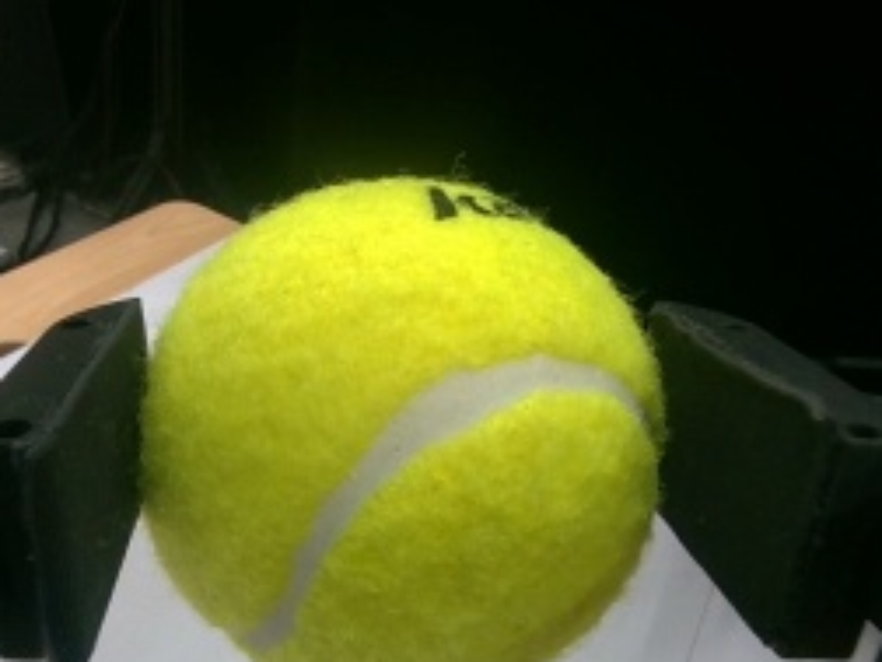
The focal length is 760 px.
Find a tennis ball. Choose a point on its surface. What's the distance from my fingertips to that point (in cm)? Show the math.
Where the fingertips would meet: at (379, 387), depth ≈ 10.8 cm
Tennis ball: at (404, 418), depth ≈ 6.6 cm
Forward = object depth − fingertip depth = 6.6 − 10.8 = -4.2 cm
Right of the fingertips ≈ 0.0 cm
Down from the fingertips ≈ 0.4 cm
Straight-line distance = √(forward² + right² + down²) = √((-4.2)² + 0.0² + 0.4²) = 4.2 cm
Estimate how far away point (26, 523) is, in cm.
7.3
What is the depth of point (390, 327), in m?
0.067
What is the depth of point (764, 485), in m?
0.082
